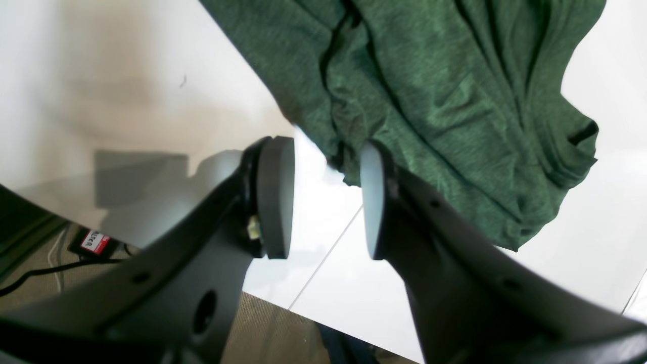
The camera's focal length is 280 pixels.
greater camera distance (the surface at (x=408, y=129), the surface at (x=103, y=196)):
The surface at (x=408, y=129).
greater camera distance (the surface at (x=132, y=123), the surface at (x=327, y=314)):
The surface at (x=327, y=314).
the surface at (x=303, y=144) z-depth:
19.4 cm.
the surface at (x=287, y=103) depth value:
17.9 cm.
